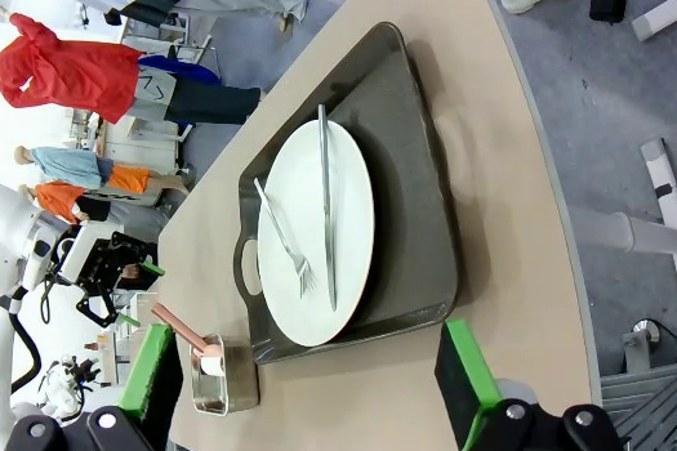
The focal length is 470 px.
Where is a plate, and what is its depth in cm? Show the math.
Pixel: (307, 318)
Opposite edges: (315, 121), (315, 344)
Apparent size = 344 - 121 = 223 px
Physical size ≈ 25.2 cm
Distance = focal length · physical size / apparent size = 470 · 25.2 / 223 = 53.1 cm
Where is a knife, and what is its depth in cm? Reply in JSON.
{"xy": [321, 108], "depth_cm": 51.2}
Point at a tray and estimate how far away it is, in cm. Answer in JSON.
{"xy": [370, 93], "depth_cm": 47.5}
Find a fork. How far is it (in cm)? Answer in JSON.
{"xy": [301, 266], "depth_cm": 54.9}
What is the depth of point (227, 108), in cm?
245.9
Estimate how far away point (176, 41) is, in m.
3.746
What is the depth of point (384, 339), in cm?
43.7
